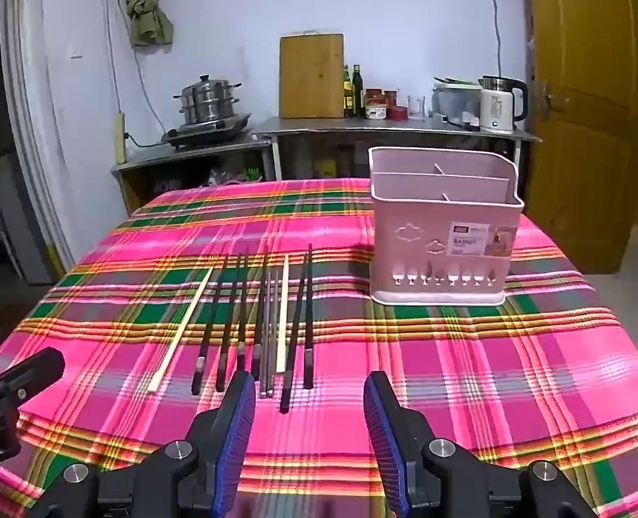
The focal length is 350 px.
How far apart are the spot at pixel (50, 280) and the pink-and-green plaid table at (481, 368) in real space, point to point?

86.2 inches.

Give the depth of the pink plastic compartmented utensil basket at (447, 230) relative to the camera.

12.3 inches.

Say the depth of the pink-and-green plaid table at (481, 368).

10.5 inches.

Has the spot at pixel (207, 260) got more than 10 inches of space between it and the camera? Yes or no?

Yes.

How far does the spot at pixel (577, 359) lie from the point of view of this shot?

10.1 inches.

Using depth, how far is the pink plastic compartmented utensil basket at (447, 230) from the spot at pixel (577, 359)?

7.1 inches.

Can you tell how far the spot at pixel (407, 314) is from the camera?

13.3 inches.

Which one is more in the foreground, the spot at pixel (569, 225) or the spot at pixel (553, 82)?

The spot at pixel (553, 82).

